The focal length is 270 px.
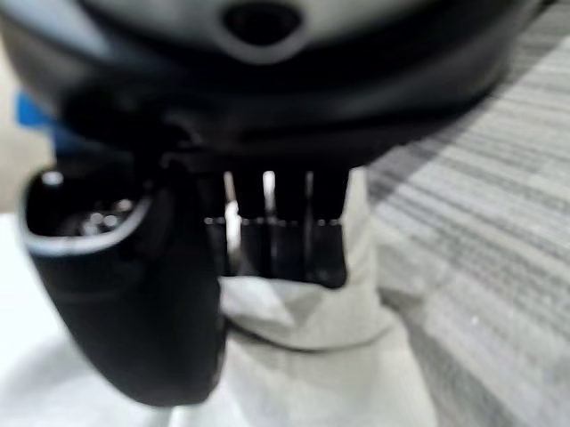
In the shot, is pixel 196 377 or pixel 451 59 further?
pixel 196 377

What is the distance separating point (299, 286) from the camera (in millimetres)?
121

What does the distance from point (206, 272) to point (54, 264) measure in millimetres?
36

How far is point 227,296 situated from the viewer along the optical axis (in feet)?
0.403

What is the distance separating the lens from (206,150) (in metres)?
0.066

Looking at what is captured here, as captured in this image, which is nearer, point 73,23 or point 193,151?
point 73,23

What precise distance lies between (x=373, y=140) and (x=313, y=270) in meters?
0.067

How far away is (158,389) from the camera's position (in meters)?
0.082

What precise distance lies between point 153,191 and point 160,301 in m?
0.027

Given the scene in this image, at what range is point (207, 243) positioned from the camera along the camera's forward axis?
0.081 meters

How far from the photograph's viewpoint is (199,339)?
0.084m

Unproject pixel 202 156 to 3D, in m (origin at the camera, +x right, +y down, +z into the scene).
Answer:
(-0.021, -0.017, 0.069)

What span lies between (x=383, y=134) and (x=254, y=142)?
0.096 ft

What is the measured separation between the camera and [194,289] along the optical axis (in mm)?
77

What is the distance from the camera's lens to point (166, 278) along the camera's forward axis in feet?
0.216

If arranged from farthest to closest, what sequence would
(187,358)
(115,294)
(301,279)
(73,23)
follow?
(301,279) > (187,358) > (115,294) > (73,23)

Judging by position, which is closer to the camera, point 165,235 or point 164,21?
point 164,21

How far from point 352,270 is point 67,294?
14.6cm

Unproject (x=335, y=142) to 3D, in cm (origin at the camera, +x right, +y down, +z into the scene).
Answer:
(1.2, -1.9, 6.3)

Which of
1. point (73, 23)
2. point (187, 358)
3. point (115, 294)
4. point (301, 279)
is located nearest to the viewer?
point (73, 23)

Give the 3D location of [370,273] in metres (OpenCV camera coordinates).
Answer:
(0.056, 0.034, 0.177)

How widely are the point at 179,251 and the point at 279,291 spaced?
2.55 inches

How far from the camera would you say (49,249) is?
0.053 meters
